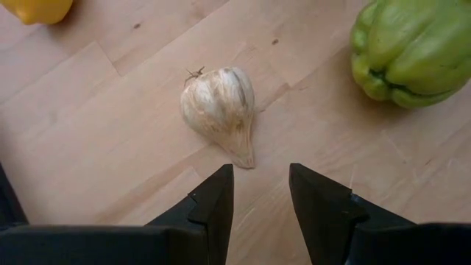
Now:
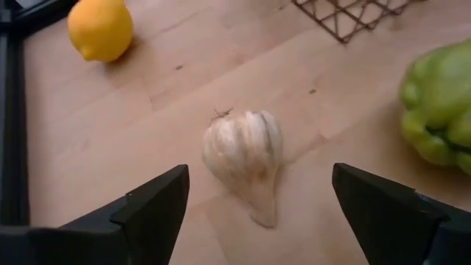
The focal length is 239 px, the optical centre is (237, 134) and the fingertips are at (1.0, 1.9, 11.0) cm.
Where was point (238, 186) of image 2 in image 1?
[219, 138]
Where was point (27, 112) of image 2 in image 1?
out of view
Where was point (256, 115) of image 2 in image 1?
[229, 74]
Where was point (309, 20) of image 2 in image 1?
out of view
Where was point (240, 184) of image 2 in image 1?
[221, 136]
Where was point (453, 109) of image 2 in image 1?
[391, 53]
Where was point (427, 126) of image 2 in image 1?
[371, 69]
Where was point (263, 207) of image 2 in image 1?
[242, 152]
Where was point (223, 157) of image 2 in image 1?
[203, 115]
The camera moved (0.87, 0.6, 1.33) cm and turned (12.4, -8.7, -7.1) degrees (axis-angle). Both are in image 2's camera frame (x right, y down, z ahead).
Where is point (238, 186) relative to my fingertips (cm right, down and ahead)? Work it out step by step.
Match in image 1: (219, 138)
Lens distortion: small
With the camera's turn undone = (219, 138) rotated by (-12.4, 8.7, 7.1) degrees = (252, 191)
Shift in x = 252 - 238 = 14 px
Pixels from centre = 252 - 237 = 15 px
Depth = (focal length * move right - pixels from centre * move ahead) / shift = (239 * 0.87 - 15 * 1.33) / 14 = (207.93 - 19.95) / 14 = 187.98 / 14 = 13.4 cm
Right of the camera = (x - centre x) * depth / focal length = (238 - 237) * 13.4 / 239 = 0.1 cm
Down from the camera = (y - centre y) * depth / focal length = (186 - 134) * 13.4 / 239 = 2.9 cm
Offset = (right, down, depth) - fingertips = (0.1, 2.9, 13.4) - (1.0, 1.9, 11.0) = (-0.9, 1.0, 2.4) cm
If I closed now, would that point be between the fingertips? no
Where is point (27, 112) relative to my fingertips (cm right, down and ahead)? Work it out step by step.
Match in image 1: out of view, so can't triangulate
Estimated depth ~ 22.2 cm
Right of the camera ~ -19.8 cm
Down from the camera ~ -2.1 cm
Offset = (right, down, depth) - fingertips = (-19.8, -2.1, 22.2) - (1.0, 1.9, 11.0) = (-20.8, -4.0, 11.2) cm
If I closed now, would that point be between the fingertips? no
